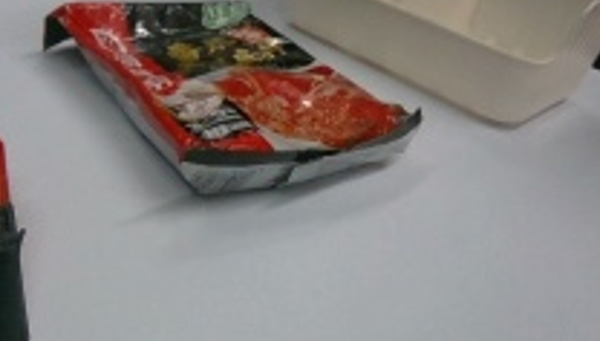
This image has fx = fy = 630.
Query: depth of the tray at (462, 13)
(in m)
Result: 0.535 m.
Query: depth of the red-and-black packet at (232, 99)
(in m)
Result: 0.310 m.
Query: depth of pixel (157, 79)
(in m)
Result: 0.350 m.
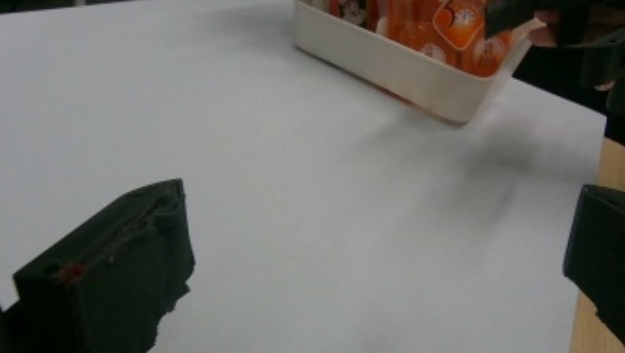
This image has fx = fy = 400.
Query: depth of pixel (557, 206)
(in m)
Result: 0.303 m.
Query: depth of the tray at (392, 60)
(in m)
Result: 0.371 m.
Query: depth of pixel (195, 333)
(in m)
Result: 0.174 m.
